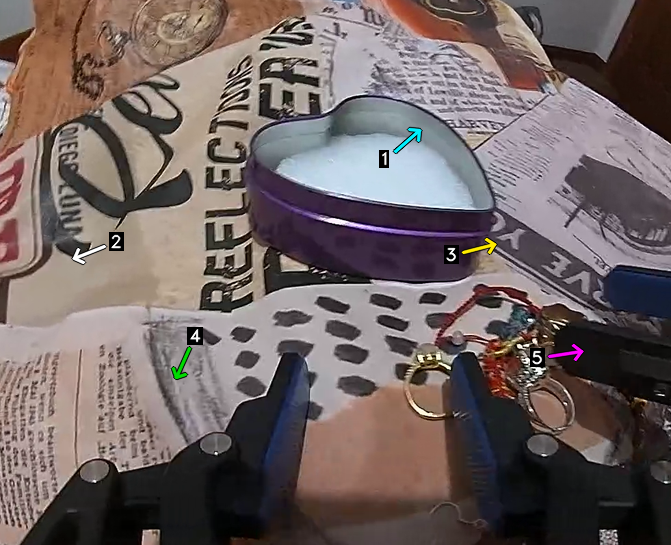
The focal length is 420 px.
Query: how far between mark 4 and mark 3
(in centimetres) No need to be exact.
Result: 15 centimeters
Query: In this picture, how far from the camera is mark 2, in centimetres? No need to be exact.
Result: 18 centimeters
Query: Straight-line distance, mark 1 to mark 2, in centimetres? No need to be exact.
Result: 19 centimeters
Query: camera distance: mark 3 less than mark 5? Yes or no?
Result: No
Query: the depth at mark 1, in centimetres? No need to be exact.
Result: 20 centimeters
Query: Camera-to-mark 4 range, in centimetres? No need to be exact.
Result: 13 centimeters
